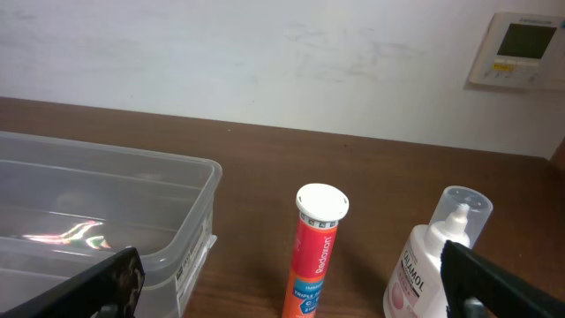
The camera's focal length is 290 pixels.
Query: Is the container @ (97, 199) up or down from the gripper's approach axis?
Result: Down
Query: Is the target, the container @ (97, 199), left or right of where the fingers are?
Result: Left
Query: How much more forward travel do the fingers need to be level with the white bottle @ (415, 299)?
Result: 8.2 cm
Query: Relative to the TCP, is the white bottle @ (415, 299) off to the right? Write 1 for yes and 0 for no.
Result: 1
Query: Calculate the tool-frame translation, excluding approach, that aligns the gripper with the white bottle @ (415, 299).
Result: 10.4 cm right, then 11.9 cm down
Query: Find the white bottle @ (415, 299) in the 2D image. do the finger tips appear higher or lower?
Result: Higher
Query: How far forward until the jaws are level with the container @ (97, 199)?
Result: 19.9 cm
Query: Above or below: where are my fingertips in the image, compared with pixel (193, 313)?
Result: Above
